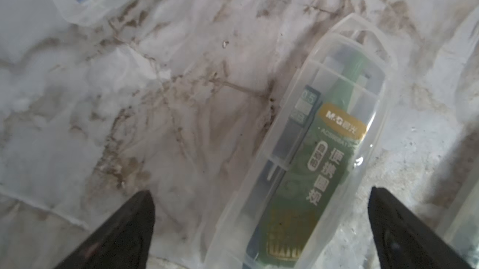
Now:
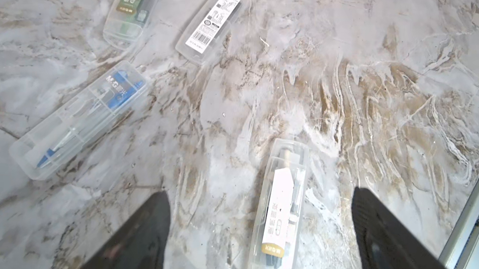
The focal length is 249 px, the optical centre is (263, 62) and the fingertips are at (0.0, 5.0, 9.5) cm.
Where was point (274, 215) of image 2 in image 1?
out of view
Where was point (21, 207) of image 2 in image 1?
[65, 59]
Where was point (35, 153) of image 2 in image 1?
out of view
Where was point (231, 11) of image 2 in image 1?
out of view
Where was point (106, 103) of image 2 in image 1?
out of view
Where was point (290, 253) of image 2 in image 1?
out of view
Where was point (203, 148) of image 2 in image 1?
[360, 50]
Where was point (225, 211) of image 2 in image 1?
[378, 183]
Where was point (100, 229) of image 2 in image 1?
[166, 131]
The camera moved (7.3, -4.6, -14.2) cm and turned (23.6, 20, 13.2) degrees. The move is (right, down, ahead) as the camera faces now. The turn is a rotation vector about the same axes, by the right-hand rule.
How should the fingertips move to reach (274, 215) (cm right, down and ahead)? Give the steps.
Match in image 1: out of view, so can't triangulate
Depth by eye ≈ 23.9 cm
Right of the camera ≈ 1.1 cm
Down from the camera ≈ 13.8 cm
Offset = (right, down, depth) − fingertips = (1.1, 13.8, 23.9) − (0.0, 5.0, 9.5) = (1.1, 8.8, 14.4) cm
Between the fingers? no
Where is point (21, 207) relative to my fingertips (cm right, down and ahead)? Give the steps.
Match in image 1: (65, 59)
Lens distortion: small
Without the rotation = (65, 59) rotated by (-23.6, -20, -13.2) degrees = (-185, 298)
Parallax in x = -185 − 21 = -206 px
Pixels from centre = -185 − 263 = -448 px
Depth = (focal length × move right − pixels from centre × move ahead) / parallax = (249 × 7.3 − (-448) × (-14.2)) / (-206) = (1817.7 − 6361.6) / (-206) = -4543.9 / (-206) = 22.1 cm
Right of the camera ≈ -21.6 cm
Down from the camera ≈ 12.1 cm
Offset = (right, down, depth) − fingertips = (-21.6, 12.1, 22.1) − (0.0, 5.0, 9.5) = (-21.6, 7.1, 12.6) cm
Between the fingers? no
